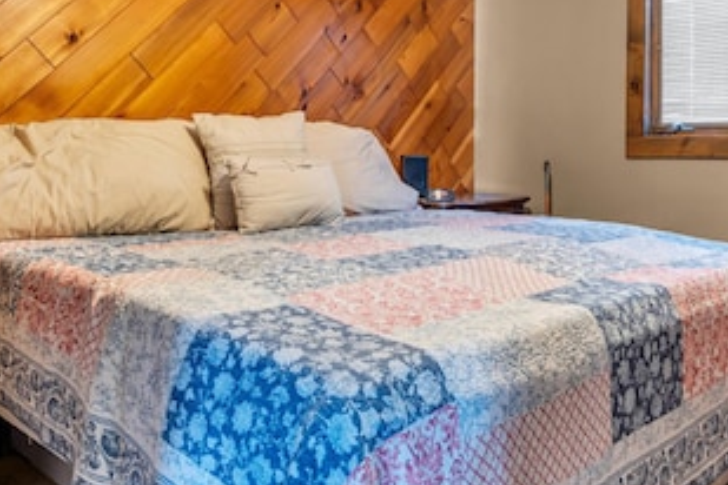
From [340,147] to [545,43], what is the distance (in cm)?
145

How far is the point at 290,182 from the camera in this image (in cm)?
255

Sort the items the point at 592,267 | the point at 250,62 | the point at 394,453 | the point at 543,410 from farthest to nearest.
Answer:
the point at 250,62 → the point at 592,267 → the point at 543,410 → the point at 394,453

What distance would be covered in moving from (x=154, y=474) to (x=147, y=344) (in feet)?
0.72

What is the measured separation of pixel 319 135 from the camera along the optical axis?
3.09 meters

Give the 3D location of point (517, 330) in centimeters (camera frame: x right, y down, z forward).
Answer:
(26, 14, 127)

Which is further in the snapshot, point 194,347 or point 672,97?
point 672,97

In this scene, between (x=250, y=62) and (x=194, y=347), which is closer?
(x=194, y=347)

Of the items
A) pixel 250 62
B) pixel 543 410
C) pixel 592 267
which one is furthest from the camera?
pixel 250 62

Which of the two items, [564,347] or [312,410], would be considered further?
[564,347]

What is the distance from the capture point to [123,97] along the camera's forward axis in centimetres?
292

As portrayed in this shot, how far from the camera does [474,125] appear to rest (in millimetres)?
4260

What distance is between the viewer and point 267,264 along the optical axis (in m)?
1.85

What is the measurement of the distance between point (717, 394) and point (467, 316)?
73 cm

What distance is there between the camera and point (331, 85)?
3556 mm

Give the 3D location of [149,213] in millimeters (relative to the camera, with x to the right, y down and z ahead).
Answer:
(-658, -101, 2417)

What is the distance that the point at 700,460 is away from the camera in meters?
1.65

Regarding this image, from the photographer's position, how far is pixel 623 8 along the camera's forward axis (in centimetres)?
350

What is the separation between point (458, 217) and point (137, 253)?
1259 millimetres

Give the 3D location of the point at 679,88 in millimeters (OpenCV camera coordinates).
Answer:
(1509, -734, 3425)

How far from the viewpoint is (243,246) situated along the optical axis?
2.17 m

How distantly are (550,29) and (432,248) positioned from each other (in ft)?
7.13

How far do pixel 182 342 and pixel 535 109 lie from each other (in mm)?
3032
